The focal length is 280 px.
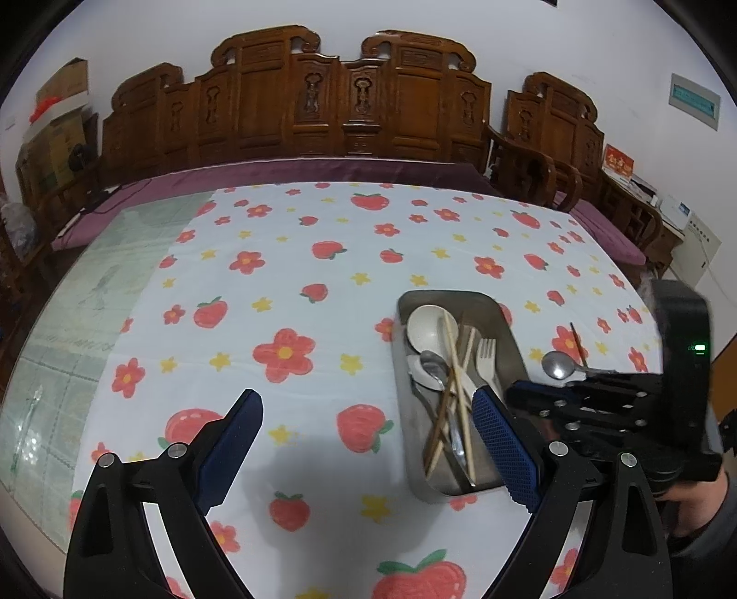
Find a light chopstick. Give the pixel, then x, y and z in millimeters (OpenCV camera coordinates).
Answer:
(458, 378), at (88, 64, 264)

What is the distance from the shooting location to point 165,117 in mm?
885

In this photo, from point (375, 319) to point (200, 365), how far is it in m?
0.217

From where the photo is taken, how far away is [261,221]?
48.6 centimetres

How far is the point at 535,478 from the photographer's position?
0.062 m

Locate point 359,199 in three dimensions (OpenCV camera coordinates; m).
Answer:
(-0.017, -0.238, 0.559)

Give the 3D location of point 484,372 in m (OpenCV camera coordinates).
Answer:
(0.130, 0.065, 0.293)

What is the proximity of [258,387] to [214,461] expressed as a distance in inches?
8.41

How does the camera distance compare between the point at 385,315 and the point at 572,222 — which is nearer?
the point at 385,315

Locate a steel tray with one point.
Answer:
[507,323]

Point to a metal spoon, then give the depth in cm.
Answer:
[558,364], 30.3 cm

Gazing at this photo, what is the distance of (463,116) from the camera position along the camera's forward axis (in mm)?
1020

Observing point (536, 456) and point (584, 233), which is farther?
point (584, 233)

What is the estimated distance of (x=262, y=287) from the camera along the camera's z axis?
0.367 metres

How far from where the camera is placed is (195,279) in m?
0.371

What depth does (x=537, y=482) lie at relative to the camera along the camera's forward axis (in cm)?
6.1

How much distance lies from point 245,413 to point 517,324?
0.363 metres

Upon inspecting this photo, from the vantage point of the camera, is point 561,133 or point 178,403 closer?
point 178,403

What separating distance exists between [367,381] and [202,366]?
18.7 cm

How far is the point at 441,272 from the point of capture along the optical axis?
415 mm
